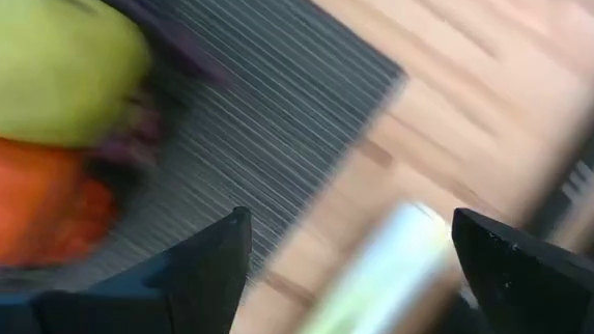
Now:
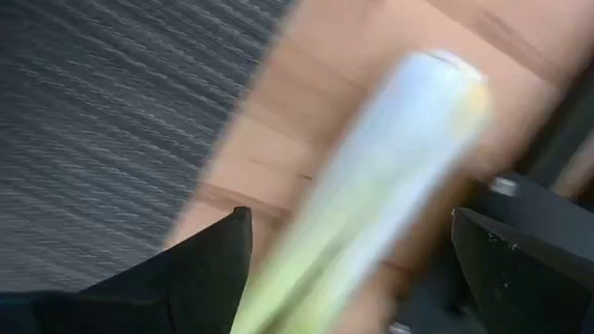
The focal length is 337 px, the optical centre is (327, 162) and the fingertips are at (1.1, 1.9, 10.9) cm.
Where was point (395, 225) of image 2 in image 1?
[387, 312]
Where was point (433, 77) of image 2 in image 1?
[414, 220]
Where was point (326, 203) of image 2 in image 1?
[343, 291]
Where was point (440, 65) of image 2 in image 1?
[420, 213]
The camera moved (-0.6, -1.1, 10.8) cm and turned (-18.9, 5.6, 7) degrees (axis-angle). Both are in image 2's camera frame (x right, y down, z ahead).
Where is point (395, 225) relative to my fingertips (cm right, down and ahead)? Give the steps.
In image 1: (387, 312)
Lens distortion: small
Corrected for the turn = (387, 312) rotated by (18.9, -5.6, -7) degrees = (360, 186)
Shift in y = 186 - 225 = -39 px
Pixels from centre = 186 - 162 = 24 px
Depth = (focal length * move down - pixels from centre * move ahead) / shift = (337 * (-1.1) - 24 * 10.8) / (-39) = (-370.7 - 259.2) / (-39) = -629.9 / (-39) = 16.2 cm
Right of the camera = (x - centre x) * depth / focal length = (395 - 327) * 16.2 / 337 = 3.3 cm
Down from the camera = (y - centre y) * depth / focal length = (225 - 162) * 16.2 / 337 = 3.0 cm
From the fingertips = (right, down, depth) - fingertips = (3.3, 3.0, 16.2) - (1.1, 1.9, 10.9) = (2.2, 1.1, 5.3) cm
Between the fingers? no
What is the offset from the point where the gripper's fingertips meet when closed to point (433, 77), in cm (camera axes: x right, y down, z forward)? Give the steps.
In image 1: (414, 220)
Lens distortion: small
Corrected for the turn = (414, 220) rotated by (18.9, -5.6, -7) degrees = (379, 99)
Shift in x = 379 - 433 = -54 px
Pixels from centre = 379 - 327 = 52 px
Depth = (focal length * move right - pixels from centre * move ahead) / shift = (337 * (-0.6) - 52 * 10.8) / (-54) = (-202.2 - 561.6) / (-54) = -763.8 / (-54) = 14.1 cm
Right of the camera = (x - centre x) * depth / focal length = (433 - 327) * 14.1 / 337 = 4.4 cm
Down from the camera = (y - centre y) * depth / focal length = (77 - 162) * 14.1 / 337 = -3.6 cm
From the fingertips = (right, down, depth) - fingertips = (4.4, -3.6, 14.1) - (1.1, 1.9, 10.9) = (3.3, -5.5, 3.2) cm
Between the fingers? no
